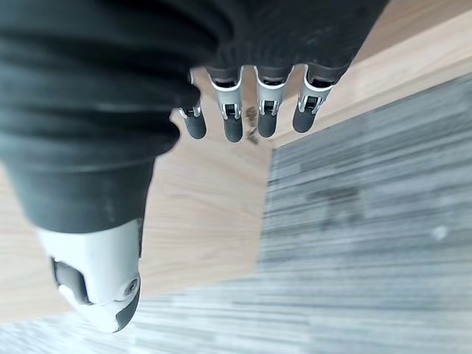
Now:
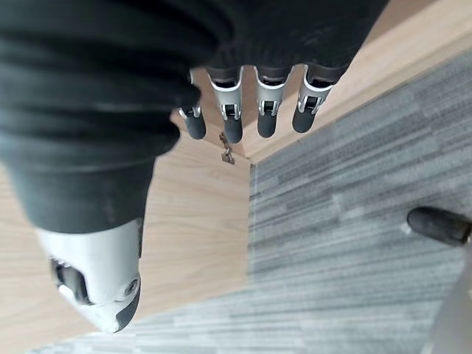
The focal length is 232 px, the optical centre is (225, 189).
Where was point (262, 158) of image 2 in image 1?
[286, 142]
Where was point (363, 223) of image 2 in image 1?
[392, 223]
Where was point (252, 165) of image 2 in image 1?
[273, 149]
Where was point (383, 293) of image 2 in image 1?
[404, 297]
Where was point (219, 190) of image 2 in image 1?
[240, 173]
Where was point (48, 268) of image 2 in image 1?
hidden
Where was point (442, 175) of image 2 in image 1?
out of view
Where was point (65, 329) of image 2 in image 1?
hidden
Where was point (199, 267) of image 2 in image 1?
[213, 250]
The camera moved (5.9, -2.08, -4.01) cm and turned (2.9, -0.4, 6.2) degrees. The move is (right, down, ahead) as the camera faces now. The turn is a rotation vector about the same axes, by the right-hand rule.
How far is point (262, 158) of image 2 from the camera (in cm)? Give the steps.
Same point in image 1: (286, 142)
Lens distortion: small
With the camera's turn undone = (286, 142) rotated by (-2.9, 0.4, -6.2) degrees = (282, 148)
Shift in x = 282 - 262 = 20 px
Pixels from centre = 282 - 225 = 57 px
Depth = (focal length * move right - pixels from centre * move ahead) / shift = (232 * 5.9 - 57 * (-4.01)) / 20 = (1368.8 - (-228.57)) / 20 = 1597.37 / 20 = 79.9 cm
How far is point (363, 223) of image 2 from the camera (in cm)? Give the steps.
Same point in image 1: (392, 223)
Lens distortion: small
With the camera's turn undone = (392, 223) rotated by (-2.9, 0.4, -6.2) degrees = (399, 217)
Shift in x = 399 - 363 = 36 px
Pixels from centre = 399 - 225 = 174 px
Depth = (focal length * move right - pixels from centre * move ahead) / shift = (232 * 5.9 - 174 * (-4.01)) / 36 = (1368.8 - (-697.74)) / 36 = 2066.54 / 36 = 57.4 cm
